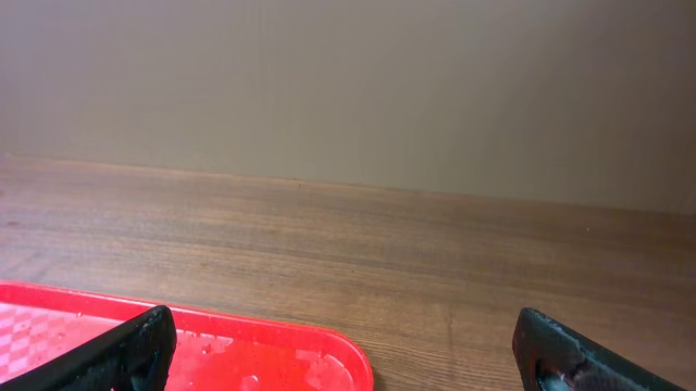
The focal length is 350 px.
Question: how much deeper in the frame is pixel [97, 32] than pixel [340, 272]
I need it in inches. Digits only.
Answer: 7

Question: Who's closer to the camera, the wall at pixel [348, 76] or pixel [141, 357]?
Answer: pixel [141, 357]

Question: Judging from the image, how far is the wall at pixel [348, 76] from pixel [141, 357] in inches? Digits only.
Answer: 21

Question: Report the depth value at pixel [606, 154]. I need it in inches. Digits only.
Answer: 22

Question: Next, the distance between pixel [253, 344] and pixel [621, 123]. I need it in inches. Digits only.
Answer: 24

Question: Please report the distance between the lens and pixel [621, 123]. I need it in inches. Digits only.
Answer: 21

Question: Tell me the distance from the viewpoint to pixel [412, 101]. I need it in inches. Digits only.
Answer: 22

